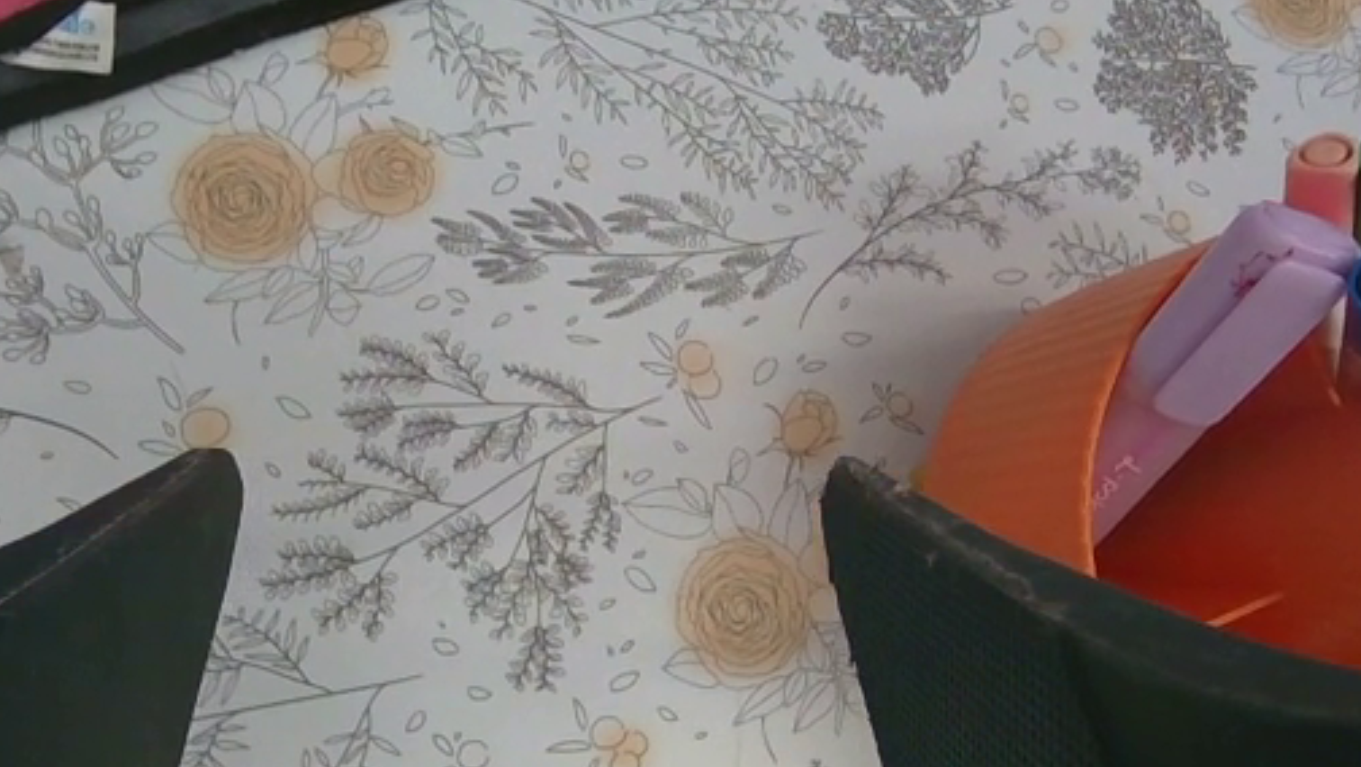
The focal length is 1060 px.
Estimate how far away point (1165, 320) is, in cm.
20.8
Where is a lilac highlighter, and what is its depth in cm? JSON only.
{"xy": [1270, 279], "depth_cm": 19.3}
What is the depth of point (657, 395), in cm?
30.5
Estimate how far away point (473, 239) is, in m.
0.306
